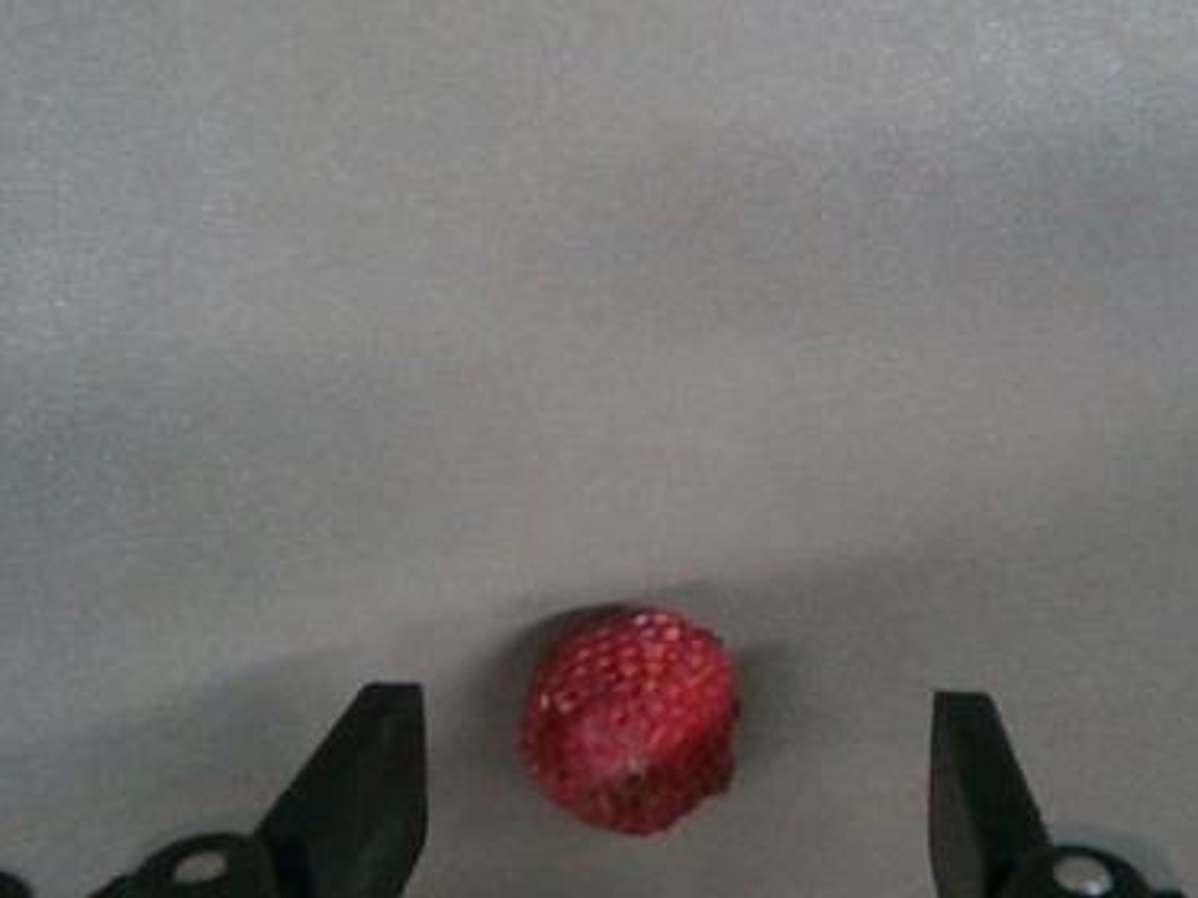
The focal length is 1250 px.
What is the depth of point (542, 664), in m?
0.18
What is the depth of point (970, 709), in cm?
14.8
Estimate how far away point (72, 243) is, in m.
0.17
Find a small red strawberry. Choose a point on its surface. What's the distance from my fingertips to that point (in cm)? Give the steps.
Where the fingertips would meet: at (675, 791), depth ≈ 16.4 cm
Small red strawberry: at (632, 693), depth ≈ 16.5 cm
Forward = object depth - fingertip depth = 16.5 - 16.4 = 0.1 cm
Right of the fingertips ≈ -0.6 cm
Down from the fingertips ≈ -1.3 cm
Straight-line distance = √(forward² + right² + down²) = √(0.1² + (-0.6)² + (-1.3)²) = 1.4 cm
